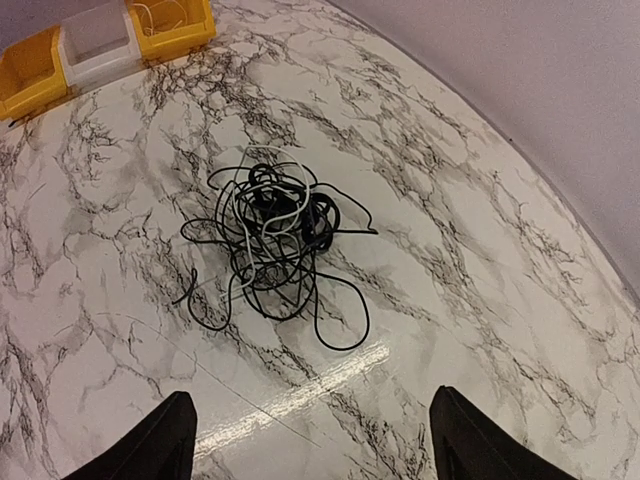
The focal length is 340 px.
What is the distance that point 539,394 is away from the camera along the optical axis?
0.801 feet

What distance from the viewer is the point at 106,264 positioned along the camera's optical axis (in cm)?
27.8

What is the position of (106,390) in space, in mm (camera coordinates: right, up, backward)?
(-162, -121, -221)

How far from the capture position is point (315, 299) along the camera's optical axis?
27.9 centimetres

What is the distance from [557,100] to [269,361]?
45.5 cm

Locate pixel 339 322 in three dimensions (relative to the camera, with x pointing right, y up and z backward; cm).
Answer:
(2.2, -6.8, -27.1)

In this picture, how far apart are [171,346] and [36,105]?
427 millimetres

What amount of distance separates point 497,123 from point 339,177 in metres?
0.286

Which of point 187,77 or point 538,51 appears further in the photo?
point 187,77

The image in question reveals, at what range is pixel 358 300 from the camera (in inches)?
11.14

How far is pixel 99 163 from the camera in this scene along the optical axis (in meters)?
0.339

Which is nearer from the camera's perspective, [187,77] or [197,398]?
[197,398]

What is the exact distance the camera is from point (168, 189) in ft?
1.071

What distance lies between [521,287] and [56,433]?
0.444 meters

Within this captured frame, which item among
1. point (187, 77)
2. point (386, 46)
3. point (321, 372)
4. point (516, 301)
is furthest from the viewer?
point (386, 46)

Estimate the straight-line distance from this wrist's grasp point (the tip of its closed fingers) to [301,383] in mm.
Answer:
161

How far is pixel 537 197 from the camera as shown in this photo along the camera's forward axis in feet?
1.209

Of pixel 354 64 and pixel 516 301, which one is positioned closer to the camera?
pixel 516 301

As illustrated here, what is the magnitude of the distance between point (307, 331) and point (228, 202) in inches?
5.68

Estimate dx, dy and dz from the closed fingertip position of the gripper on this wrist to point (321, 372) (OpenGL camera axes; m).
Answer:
(0.006, -0.051, -0.156)

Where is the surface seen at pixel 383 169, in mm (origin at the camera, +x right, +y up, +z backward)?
(78, 73, -364)

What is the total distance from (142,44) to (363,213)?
40.3cm

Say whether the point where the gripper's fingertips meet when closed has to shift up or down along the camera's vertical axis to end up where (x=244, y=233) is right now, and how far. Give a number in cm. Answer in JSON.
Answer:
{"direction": "up", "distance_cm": 5.5}

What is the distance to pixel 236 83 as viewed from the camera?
0.429 meters

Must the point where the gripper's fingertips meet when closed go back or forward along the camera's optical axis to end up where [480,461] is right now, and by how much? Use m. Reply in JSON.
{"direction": "back", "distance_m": 0.032}

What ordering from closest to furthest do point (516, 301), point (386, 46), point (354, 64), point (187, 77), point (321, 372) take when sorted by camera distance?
point (321, 372), point (516, 301), point (187, 77), point (354, 64), point (386, 46)

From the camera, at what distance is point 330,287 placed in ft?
0.941
